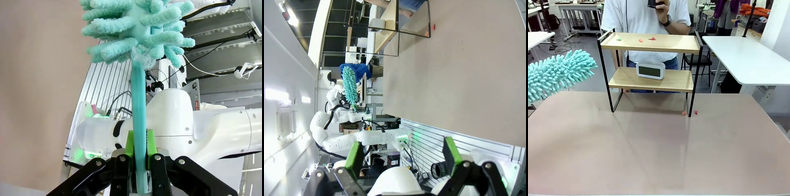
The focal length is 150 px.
depth to the duster @ (137, 28): 9 cm
the point at (199, 69) depth from viewpoint: 296 cm
the point at (64, 174)-to-point at (121, 116) depth gap: 24 cm
farther from viewpoint the point at (182, 5) vs the point at (242, 98): the point at (242, 98)
